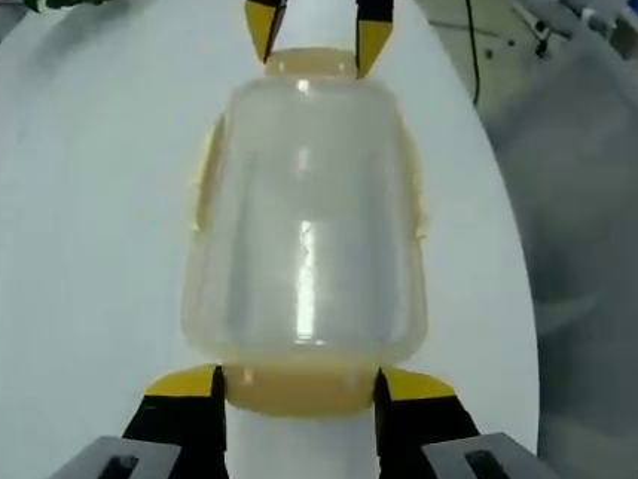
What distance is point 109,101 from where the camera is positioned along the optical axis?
0.299 meters

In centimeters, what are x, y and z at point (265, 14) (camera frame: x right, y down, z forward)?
(-3.1, -13.8, 15.5)

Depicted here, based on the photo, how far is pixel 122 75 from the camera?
1.040ft

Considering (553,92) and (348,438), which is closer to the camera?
(348,438)

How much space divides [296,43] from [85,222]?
31.4 centimetres

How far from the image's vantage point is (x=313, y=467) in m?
0.182

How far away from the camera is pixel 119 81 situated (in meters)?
0.313

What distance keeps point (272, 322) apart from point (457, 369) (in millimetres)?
145

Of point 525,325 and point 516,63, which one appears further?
point 516,63

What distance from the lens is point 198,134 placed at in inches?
10.95

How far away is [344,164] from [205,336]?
15.0 cm

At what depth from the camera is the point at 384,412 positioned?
0.277 feet

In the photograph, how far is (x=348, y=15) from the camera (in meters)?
0.362

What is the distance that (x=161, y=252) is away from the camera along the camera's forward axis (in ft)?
0.772

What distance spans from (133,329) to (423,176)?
0.909ft

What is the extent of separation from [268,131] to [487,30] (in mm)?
2288

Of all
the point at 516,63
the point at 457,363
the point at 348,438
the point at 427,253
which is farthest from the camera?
the point at 516,63

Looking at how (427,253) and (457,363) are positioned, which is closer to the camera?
(457,363)

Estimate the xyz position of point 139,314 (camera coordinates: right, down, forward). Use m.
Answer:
(-0.141, 0.062, 0.216)

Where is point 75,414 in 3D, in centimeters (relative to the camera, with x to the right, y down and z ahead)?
(-20.4, 15.7, 17.8)

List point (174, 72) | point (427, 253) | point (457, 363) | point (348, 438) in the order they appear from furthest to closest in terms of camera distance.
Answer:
point (174, 72)
point (427, 253)
point (457, 363)
point (348, 438)

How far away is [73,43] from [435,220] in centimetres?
66.3

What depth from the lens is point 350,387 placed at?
111 mm
